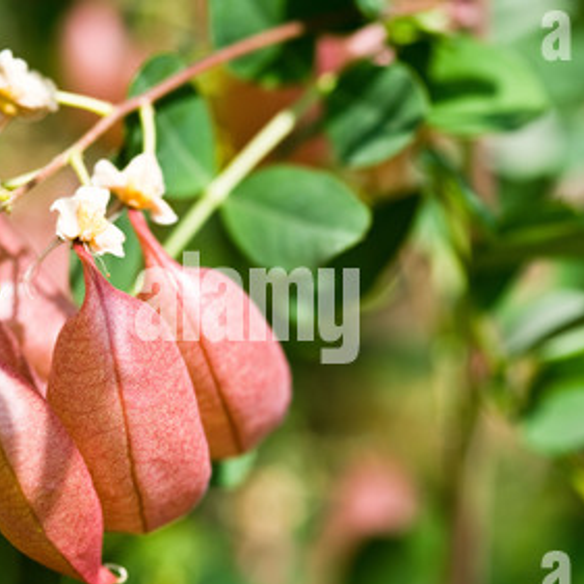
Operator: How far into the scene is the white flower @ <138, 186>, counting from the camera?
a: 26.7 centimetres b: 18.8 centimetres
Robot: a
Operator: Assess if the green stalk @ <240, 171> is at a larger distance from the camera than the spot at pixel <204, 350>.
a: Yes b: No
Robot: a
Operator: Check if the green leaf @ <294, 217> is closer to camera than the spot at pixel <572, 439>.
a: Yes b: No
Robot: a
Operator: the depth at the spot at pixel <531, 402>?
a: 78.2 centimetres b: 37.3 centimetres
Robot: b
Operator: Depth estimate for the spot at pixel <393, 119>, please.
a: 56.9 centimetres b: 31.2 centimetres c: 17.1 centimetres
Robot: b
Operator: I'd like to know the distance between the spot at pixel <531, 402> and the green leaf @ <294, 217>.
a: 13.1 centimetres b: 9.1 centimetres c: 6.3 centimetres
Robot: b
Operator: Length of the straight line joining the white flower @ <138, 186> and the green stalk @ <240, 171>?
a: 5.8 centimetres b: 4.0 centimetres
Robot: a
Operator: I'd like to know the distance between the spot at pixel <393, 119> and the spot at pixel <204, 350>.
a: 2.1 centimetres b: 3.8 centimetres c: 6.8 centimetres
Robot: c
